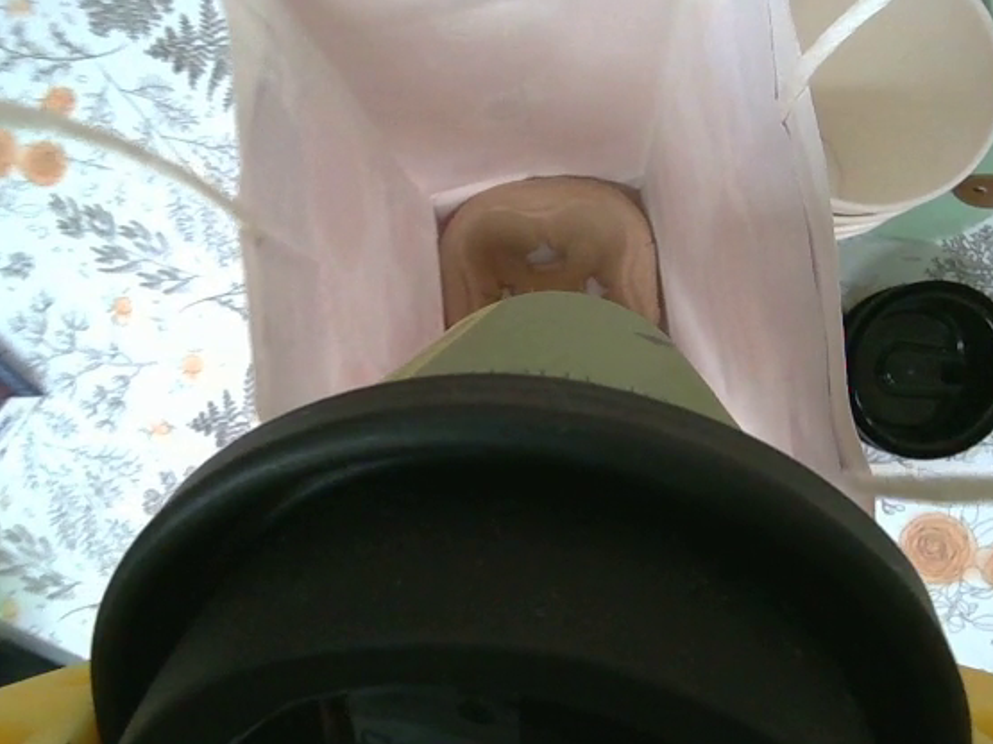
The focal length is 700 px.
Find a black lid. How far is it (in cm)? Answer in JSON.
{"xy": [933, 347], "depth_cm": 36.0}
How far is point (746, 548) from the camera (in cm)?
6.5
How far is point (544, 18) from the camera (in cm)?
22.2
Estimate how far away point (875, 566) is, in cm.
6.2
